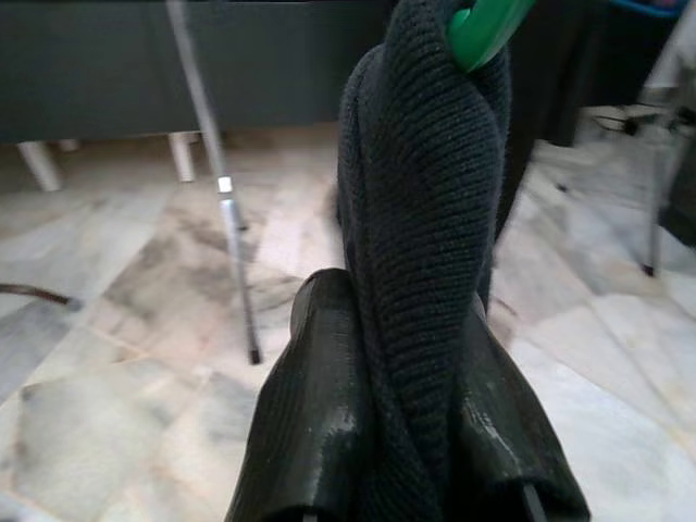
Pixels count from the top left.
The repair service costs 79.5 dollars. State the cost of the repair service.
The repair service costs 79.5 dollars.
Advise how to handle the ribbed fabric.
Grip it gently, avoid snagging
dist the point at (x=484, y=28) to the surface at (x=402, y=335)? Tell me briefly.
It's about 4.1cm.
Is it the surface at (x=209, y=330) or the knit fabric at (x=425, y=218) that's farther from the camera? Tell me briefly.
Looks like the surface at (x=209, y=330).
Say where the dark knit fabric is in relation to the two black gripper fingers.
Between the gripper fingers
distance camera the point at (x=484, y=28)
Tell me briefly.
Estimated at 5.5cm.
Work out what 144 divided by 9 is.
16
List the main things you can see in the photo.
A dark ribbed knit fabric, a green object at its top, black gripper fingers, a thin metal pole and a marble-like tiled floor are in view.
